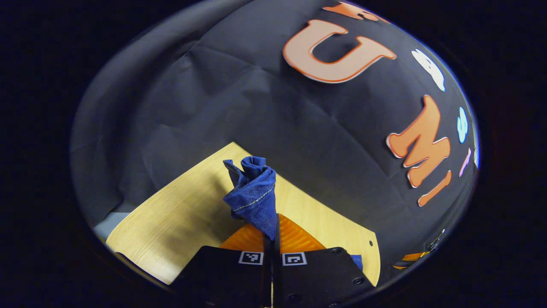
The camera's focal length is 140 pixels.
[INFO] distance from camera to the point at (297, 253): 6.2 centimetres
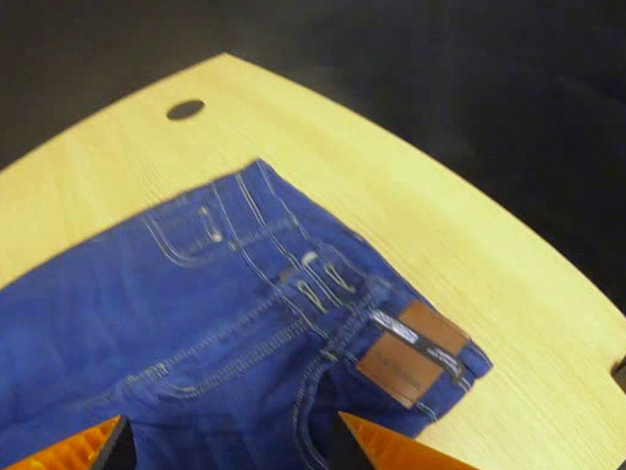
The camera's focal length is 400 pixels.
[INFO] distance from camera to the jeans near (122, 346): 24.9 centimetres
